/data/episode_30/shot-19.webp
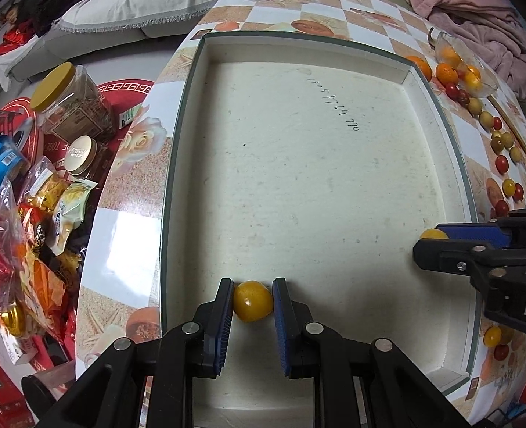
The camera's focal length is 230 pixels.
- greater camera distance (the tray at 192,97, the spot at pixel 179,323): The tray at 192,97.
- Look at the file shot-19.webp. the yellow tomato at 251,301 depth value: 10.6 cm.
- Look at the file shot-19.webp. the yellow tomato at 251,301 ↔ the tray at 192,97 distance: 14.2 cm.
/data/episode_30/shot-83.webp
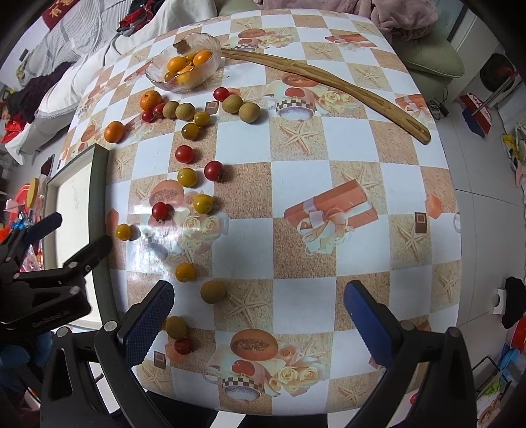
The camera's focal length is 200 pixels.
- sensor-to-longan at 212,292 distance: 19.2 cm.
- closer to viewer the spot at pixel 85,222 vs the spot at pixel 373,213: The spot at pixel 373,213.
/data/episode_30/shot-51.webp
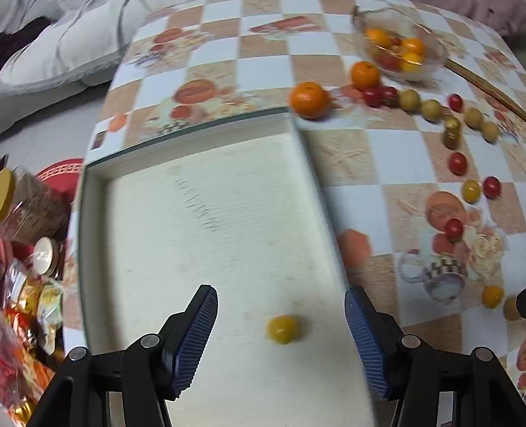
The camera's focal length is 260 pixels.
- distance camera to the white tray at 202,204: 22.4 cm.
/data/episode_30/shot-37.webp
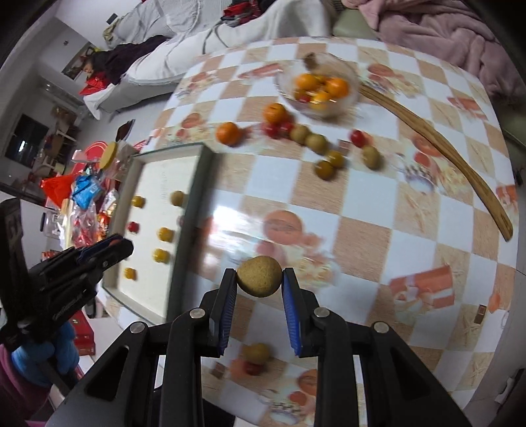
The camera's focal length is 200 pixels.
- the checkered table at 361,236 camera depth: 20.9 cm.
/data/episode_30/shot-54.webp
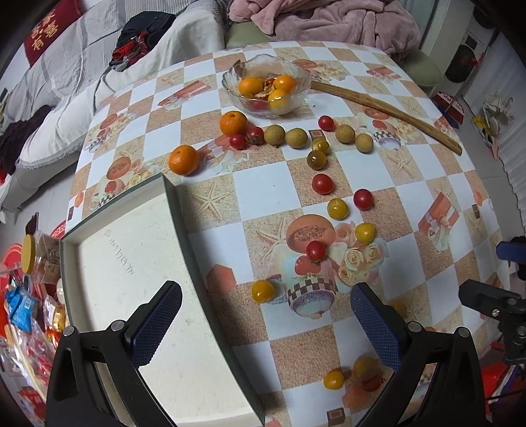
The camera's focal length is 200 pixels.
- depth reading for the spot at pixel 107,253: 20.7 cm.
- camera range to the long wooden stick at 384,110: 25.4 cm.
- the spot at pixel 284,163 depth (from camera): 23.6 cm.
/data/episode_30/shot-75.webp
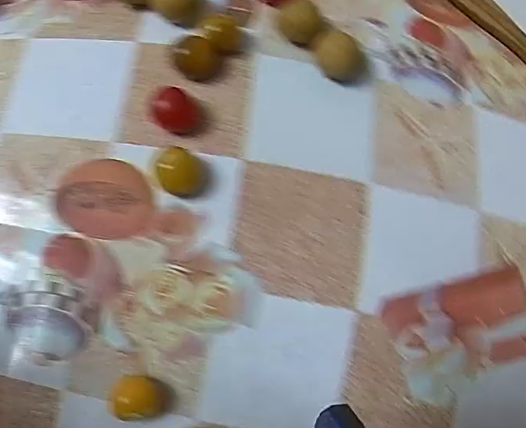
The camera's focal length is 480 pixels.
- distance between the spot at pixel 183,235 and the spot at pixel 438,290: 13.1 cm.
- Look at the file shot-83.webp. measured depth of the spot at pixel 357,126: 21.1 cm.
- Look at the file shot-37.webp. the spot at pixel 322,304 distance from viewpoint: 20.8 cm.
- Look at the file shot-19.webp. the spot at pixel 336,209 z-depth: 14.1 cm.
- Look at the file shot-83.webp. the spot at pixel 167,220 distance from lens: 22.8 cm.
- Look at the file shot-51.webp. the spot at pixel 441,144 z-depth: 23.0 cm.
